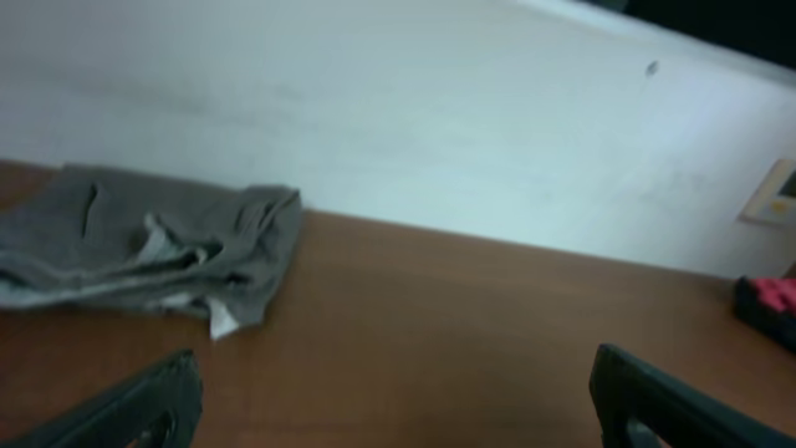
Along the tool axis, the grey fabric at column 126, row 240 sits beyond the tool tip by 279 millimeters.
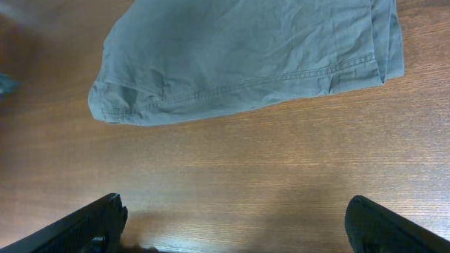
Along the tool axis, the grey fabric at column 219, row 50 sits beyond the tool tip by 348 millimeters.
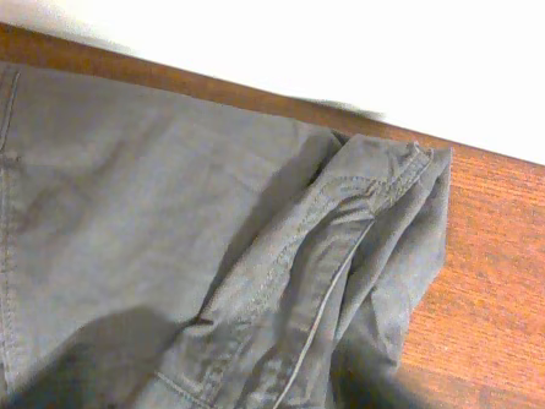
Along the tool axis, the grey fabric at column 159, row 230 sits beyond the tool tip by 124 millimeters.
